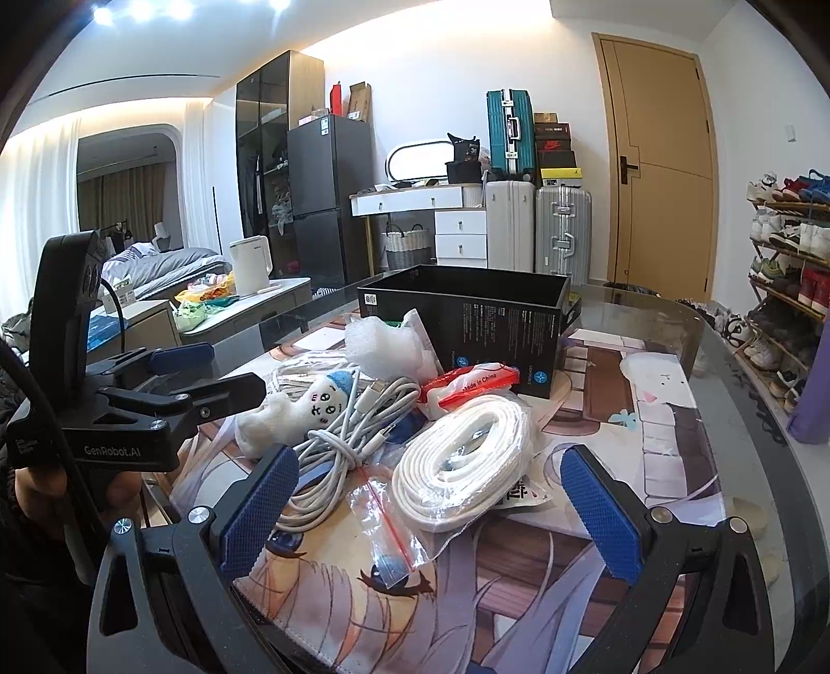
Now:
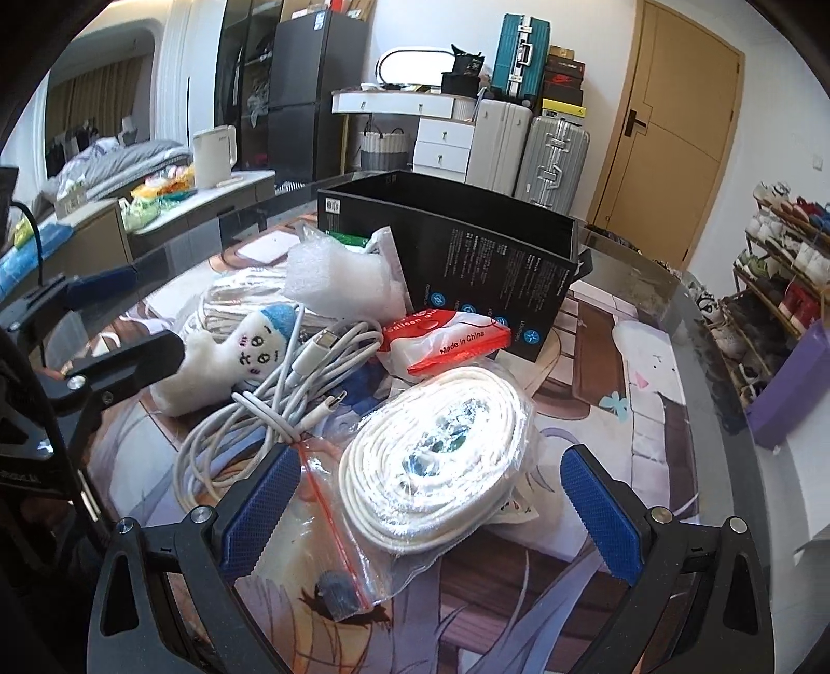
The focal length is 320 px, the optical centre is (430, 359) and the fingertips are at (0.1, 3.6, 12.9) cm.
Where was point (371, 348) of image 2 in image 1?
[412, 393]
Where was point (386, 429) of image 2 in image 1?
[426, 444]
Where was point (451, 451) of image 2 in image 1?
[473, 451]
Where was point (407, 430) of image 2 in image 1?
[441, 442]
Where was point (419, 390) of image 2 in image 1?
[448, 416]
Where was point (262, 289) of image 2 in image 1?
[323, 366]
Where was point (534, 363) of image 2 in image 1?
[548, 400]
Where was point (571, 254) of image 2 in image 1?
[558, 303]
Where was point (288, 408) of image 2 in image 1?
[352, 439]
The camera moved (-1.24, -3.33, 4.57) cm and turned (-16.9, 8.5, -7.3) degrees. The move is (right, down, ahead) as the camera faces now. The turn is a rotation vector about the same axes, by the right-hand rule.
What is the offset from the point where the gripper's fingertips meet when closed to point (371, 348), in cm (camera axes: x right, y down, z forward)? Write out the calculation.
Same point in image 1: (412, 393)
Lens distortion: small
Corrected for the turn = (412, 393) rotated by (16.9, -8.5, 7.3) degrees = (365, 292)
Disparity in y = 292 - 348 = -56 px
Pixels from centre = 292 - 359 = -67 px
Depth = (focal length * move down - pixels from centre * move ahead) / disparity = (320 * (-3.33) - (-67) * 4.57) / (-56) = (-1065.6 - (-306.19)) / (-56) = -759.41 / (-56) = 13.6 cm
Right of the camera = (x - centre x) * depth / focal length = (371 - 430) * 13.6 / 320 = -2.5 cm
Down from the camera = (y - centre y) * depth / focal length = (348 - 359) * 13.6 / 320 = -0.5 cm
Offset = (right, down, depth) - fingertips = (-2.5, -0.5, 13.6) - (0.1, 3.6, 12.9) = (-2.6, -4.1, 0.7) cm
If I closed now, would that point be between the fingertips? no
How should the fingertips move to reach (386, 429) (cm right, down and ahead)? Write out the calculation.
Same point in image 1: (426, 444)
Lens distortion: small
Corrected for the turn = (426, 444) rotated by (16.9, -8.5, 7.3) degrees = (374, 344)
Disparity in y = 344 - 429 = -85 px
Pixels from centre = 344 - 359 = -15 px
Depth = (focal length * move down - pixels from centre * move ahead) / disparity = (320 * (-3.33) - (-15) * 4.57) / (-85) = (-1065.6 - (-68.55)) / (-85) = -997.05 / (-85) = 11.7 cm
Right of the camera = (x - centre x) * depth / focal length = (386 - 430) * 11.7 / 320 = -1.6 cm
Down from the camera = (y - centre y) * depth / focal length = (429 - 359) * 11.7 / 320 = 2.6 cm
Offset = (right, down, depth) - fingertips = (-1.6, 2.6, 11.7) - (0.1, 3.6, 12.9) = (-1.7, -1.0, -1.2) cm
If I closed now, would that point be between the fingertips? maybe
